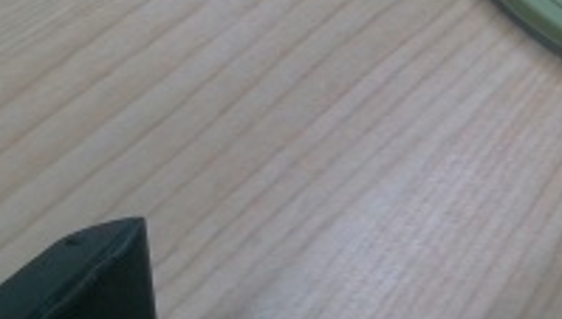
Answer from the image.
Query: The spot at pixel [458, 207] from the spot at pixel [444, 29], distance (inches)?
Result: Estimated: 1.9 inches.
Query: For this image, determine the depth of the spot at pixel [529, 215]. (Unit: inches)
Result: Roughly 4.8 inches.
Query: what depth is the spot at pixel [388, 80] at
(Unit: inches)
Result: I'd say 5.6 inches.
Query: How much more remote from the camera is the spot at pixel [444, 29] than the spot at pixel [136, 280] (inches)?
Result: My estimate is 2.5 inches.
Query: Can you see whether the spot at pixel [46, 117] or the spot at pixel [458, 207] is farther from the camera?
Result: That's the spot at pixel [46, 117].
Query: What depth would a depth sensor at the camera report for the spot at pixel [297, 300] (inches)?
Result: I'd say 4.6 inches.
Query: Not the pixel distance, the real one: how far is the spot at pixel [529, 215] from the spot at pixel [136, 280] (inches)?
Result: It comes to 3.1 inches.
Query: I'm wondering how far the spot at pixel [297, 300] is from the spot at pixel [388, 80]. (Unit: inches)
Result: Around 2.2 inches.
